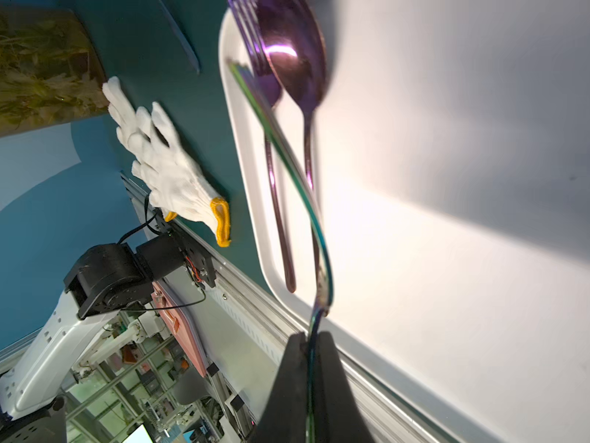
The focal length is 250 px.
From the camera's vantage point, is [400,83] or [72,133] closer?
[400,83]

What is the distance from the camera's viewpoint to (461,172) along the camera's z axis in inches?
3.96

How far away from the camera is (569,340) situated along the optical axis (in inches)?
3.88

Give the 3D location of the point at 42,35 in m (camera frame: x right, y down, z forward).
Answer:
(-0.335, -0.230, 0.331)

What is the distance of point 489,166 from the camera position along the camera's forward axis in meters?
0.094

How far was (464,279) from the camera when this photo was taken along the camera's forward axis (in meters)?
0.118

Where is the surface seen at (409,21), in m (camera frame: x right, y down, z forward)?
(0.044, -0.071, 0.091)

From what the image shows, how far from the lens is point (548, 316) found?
0.100 m

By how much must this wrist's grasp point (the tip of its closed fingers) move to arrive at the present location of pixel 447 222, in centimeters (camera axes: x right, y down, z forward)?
(6.3, -4.7, 1.7)

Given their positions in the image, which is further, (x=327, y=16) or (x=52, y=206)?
(x=52, y=206)

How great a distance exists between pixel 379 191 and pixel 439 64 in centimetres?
5.7

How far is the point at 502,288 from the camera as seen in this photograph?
0.354ft

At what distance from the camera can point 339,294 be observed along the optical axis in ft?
0.629

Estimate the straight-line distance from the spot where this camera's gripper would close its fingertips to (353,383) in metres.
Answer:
0.170

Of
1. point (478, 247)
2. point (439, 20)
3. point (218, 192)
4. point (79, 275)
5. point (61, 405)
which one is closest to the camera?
point (439, 20)

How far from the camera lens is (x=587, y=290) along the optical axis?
88 millimetres

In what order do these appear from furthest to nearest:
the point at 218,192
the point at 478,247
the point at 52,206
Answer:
the point at 52,206 > the point at 218,192 > the point at 478,247

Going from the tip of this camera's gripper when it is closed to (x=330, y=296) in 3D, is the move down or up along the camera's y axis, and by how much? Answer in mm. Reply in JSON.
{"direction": "up", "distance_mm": 25}

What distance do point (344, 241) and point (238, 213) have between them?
131 mm

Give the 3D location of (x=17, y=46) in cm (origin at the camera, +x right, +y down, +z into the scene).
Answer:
(-35.6, -20.9, 32.2)

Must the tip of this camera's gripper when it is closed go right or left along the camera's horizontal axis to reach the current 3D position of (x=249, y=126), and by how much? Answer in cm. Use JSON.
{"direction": "left", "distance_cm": 4.1}

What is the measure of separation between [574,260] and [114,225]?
83.9cm

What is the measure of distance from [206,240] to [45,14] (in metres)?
0.353

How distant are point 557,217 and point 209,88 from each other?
0.739 feet

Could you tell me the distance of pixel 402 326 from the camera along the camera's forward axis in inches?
6.26

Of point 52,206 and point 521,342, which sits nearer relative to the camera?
point 521,342

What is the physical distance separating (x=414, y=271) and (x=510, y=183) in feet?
0.199
